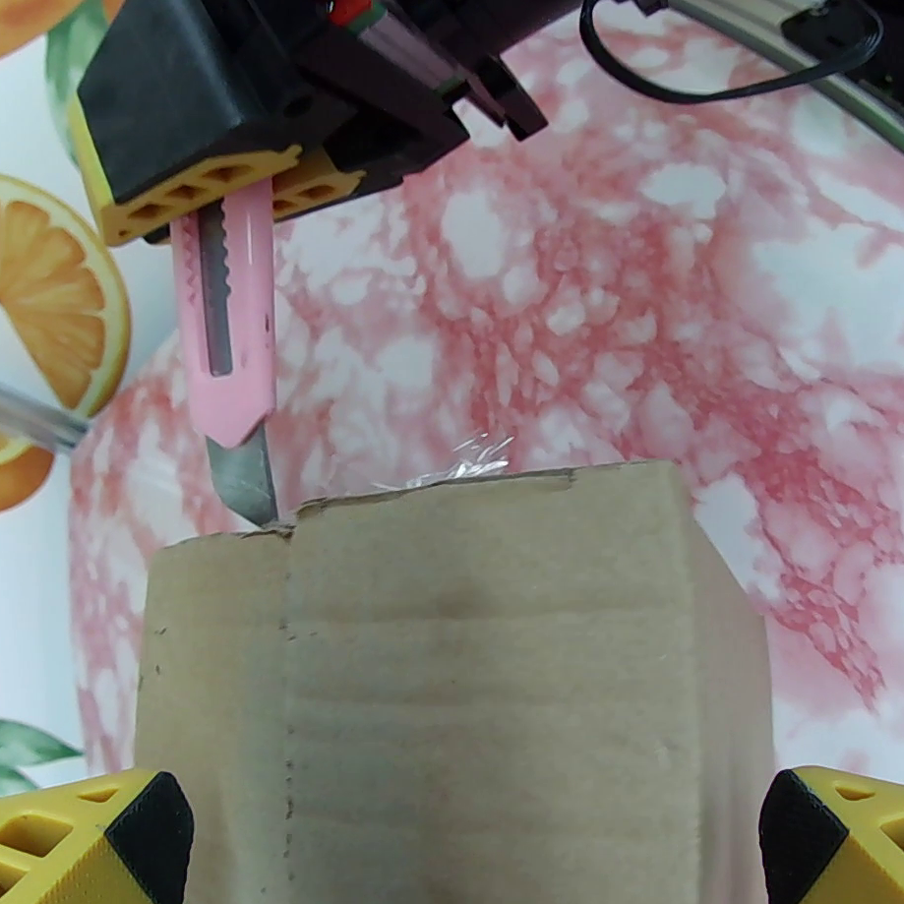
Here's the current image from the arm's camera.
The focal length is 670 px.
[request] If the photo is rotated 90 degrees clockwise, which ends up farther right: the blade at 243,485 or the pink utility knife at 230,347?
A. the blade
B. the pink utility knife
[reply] B
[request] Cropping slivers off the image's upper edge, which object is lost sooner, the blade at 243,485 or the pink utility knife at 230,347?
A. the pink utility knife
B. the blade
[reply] A
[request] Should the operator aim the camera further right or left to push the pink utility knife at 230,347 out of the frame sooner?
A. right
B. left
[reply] A
